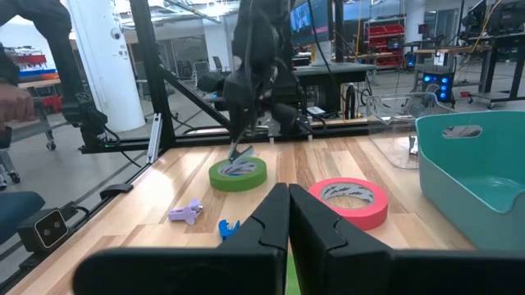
Teleop check — nudging the hand 200 millimeters forward, would it still be short of the roll at (x=238, y=173)? (yes/no)
yes

Sideways distance, fingertips to the roll at (x=238, y=173)?
59 millimeters left

